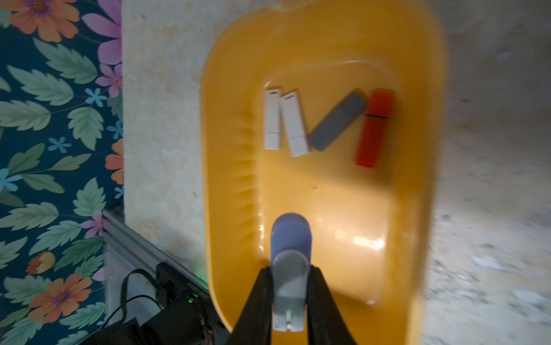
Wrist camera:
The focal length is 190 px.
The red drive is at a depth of 149 mm.
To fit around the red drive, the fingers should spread 16 mm.
